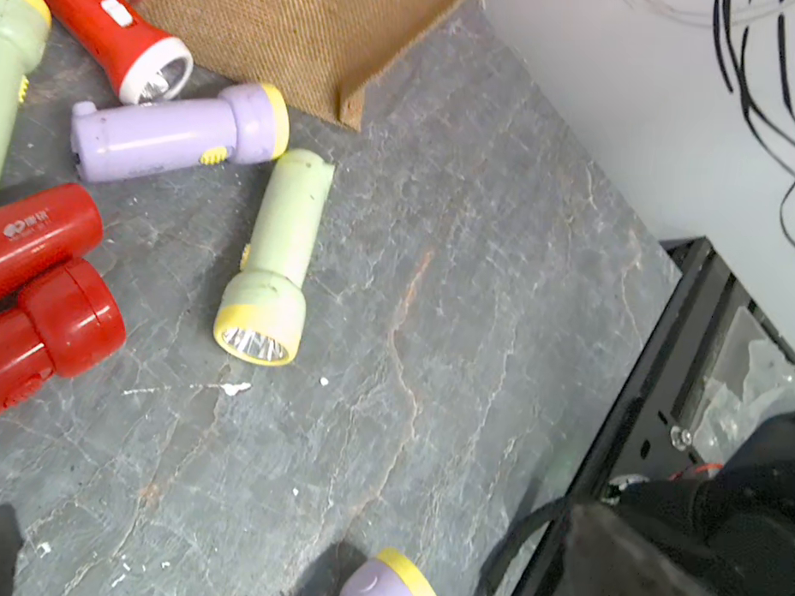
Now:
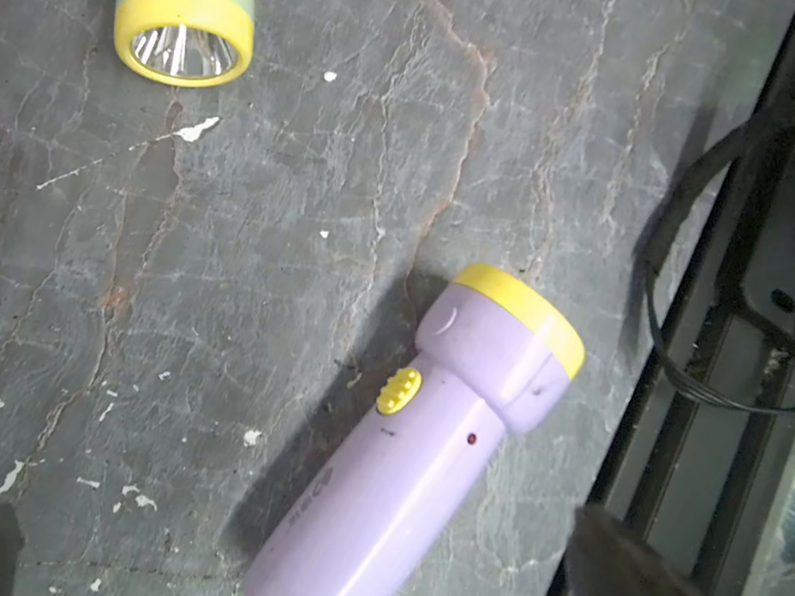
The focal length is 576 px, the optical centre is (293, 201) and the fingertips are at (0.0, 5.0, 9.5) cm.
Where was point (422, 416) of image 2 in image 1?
out of view
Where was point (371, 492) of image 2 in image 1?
out of view
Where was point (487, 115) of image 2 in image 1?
[410, 442]
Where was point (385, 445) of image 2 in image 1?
out of view
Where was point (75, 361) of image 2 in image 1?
[109, 533]
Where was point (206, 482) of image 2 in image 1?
out of view
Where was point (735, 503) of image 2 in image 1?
out of view
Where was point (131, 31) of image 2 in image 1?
[230, 325]
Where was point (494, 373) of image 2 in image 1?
out of view
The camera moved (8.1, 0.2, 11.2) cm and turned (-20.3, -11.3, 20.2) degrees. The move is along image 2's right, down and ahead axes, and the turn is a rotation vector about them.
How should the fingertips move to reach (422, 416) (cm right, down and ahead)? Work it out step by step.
Same point in image 1: out of view, so can't triangulate
Depth ≈ 17.0 cm
Right of the camera ≈ 3.8 cm
Down from the camera ≈ 6.0 cm
From the fingertips = (right, down, depth) − fingertips = (3.8, 6.0, 17.0) − (0.0, 5.0, 9.5) = (3.8, 1.0, 7.5) cm
Between the fingers? no
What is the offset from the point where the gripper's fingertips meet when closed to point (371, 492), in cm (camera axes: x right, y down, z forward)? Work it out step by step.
Same point in image 1: out of view, so can't triangulate
Depth ≈ 16.6 cm
Right of the camera ≈ 2.3 cm
Down from the camera ≈ 7.9 cm
From the fingertips = (right, down, depth) − fingertips = (2.3, 7.9, 16.6) − (0.0, 5.0, 9.5) = (2.3, 2.9, 7.1) cm
Between the fingers? no
